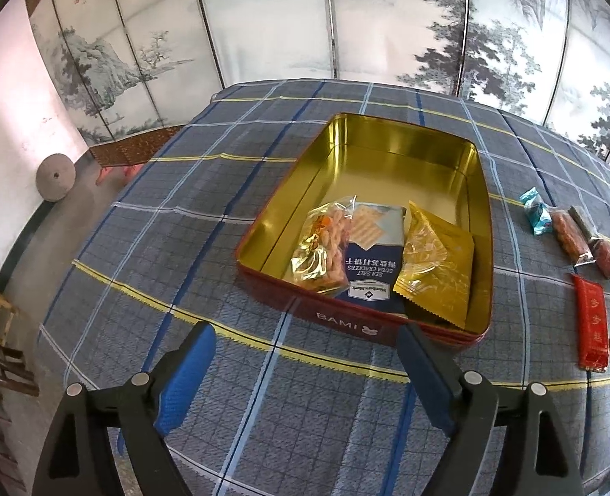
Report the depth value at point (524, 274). approx. 188 mm
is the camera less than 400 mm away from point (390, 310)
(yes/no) yes
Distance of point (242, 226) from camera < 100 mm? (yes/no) no
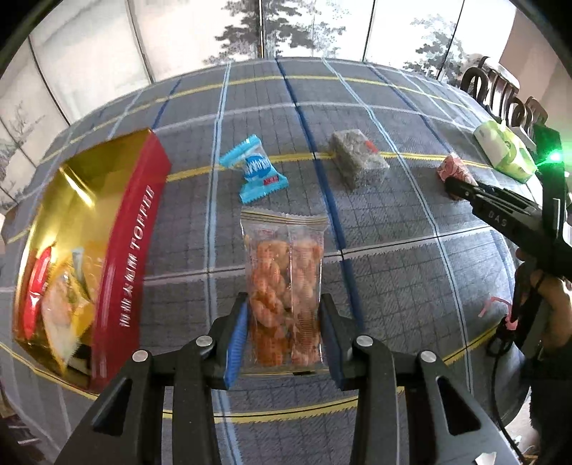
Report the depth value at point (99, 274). approx. 133 mm
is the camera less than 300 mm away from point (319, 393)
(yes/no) yes
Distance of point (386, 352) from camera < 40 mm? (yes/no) no
